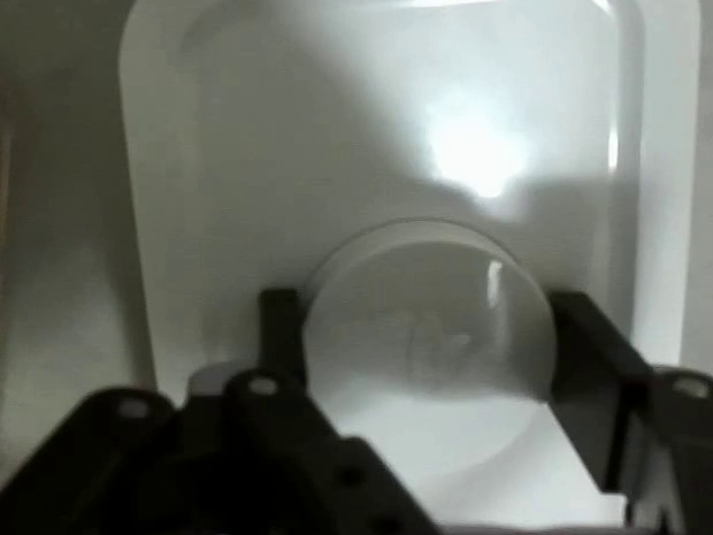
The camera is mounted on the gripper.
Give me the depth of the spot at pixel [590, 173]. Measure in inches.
About 6.7 in.
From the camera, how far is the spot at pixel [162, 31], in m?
Maybe 0.150 m.
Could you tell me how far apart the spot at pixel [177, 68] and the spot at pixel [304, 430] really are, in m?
That's roughly 0.077 m.
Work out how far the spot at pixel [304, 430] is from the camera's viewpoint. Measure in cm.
I'd estimate 11.0 cm.
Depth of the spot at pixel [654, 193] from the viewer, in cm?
16.9 cm or so.
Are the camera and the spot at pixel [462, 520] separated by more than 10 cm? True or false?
true
